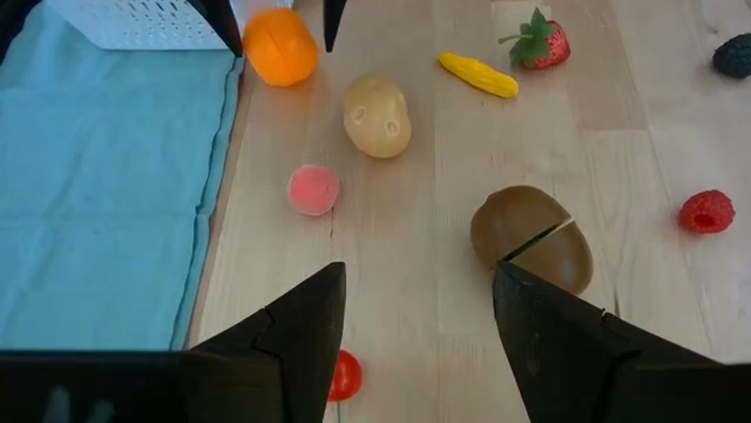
Prompt: With the camera turned upside down around its lens axis, which side of the raspberry at (708, 213) would the small red-and-green toy strawberry at (541, 51) be on, right or left?
Response: right

Prompt: Could a small rightward step, from the camera's view, help line the gripper up with the raspberry at (708, 213)?
Response: yes

Prompt: Which direction, right or left, should a viewer glance to move from the potato at (377, 116) over to the small red-and-green toy strawberry at (541, 51) in this picture?
Response: right

